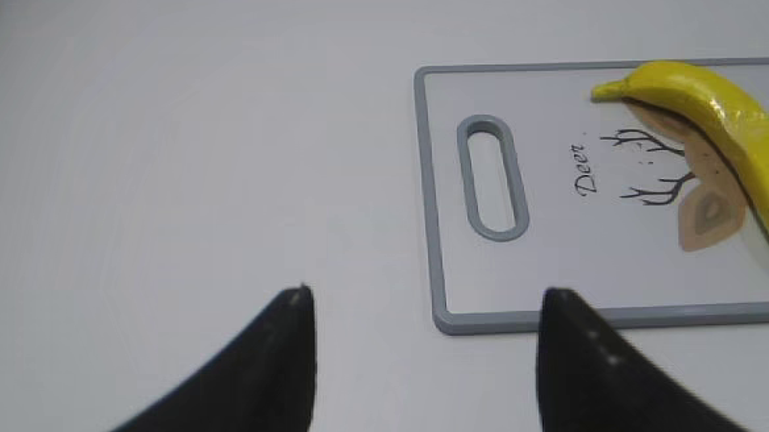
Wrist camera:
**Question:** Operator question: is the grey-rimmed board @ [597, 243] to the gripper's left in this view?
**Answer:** no

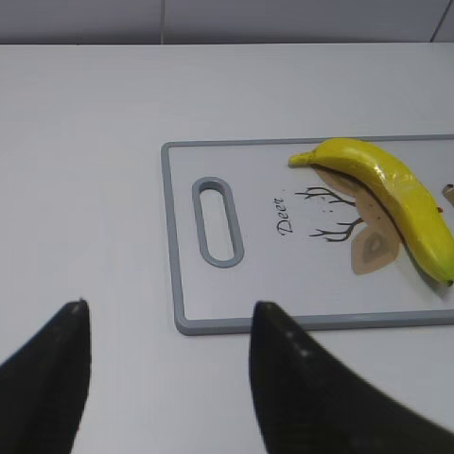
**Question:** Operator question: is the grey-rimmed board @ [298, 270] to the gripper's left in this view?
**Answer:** no

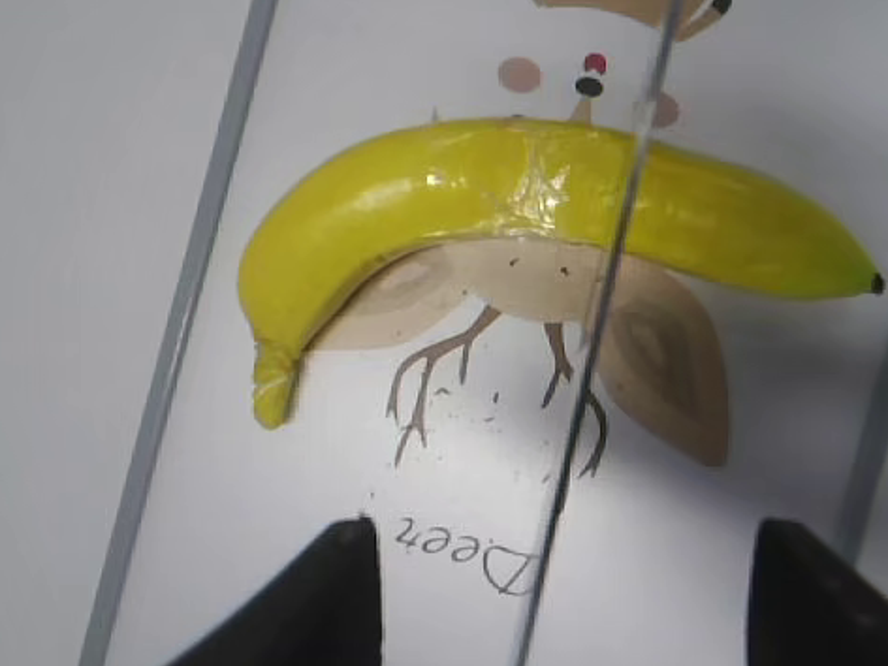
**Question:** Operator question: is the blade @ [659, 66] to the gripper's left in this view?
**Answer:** no

